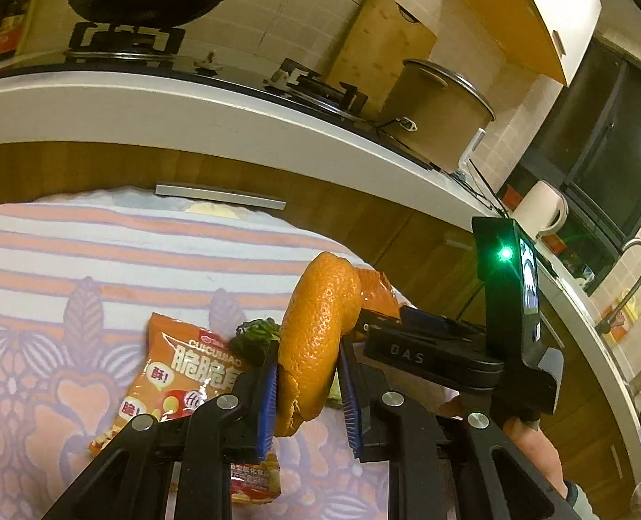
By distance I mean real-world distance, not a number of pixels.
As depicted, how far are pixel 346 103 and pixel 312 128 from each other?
0.936 feet

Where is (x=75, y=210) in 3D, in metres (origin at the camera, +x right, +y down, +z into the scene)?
(-0.199, -0.045, 0.163)

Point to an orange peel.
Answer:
[316,337]

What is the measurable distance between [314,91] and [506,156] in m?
1.044

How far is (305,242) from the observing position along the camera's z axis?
284mm

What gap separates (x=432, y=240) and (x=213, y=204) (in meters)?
0.416

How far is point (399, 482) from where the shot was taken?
0.045 m

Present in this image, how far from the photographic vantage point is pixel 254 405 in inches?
2.90

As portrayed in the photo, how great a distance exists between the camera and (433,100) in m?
0.523

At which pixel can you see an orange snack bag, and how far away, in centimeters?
[174,383], 12.3 centimeters

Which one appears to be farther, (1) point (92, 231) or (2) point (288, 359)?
(1) point (92, 231)

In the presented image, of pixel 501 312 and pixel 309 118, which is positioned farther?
pixel 309 118

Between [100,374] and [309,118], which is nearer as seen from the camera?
[100,374]

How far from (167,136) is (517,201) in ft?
4.527

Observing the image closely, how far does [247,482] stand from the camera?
3.57 inches

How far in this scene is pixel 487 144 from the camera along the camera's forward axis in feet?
3.303

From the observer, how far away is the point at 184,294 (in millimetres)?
178

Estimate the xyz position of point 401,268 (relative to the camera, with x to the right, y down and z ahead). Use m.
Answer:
(0.164, 0.016, 0.553)

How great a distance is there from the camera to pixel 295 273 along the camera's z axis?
0.249m
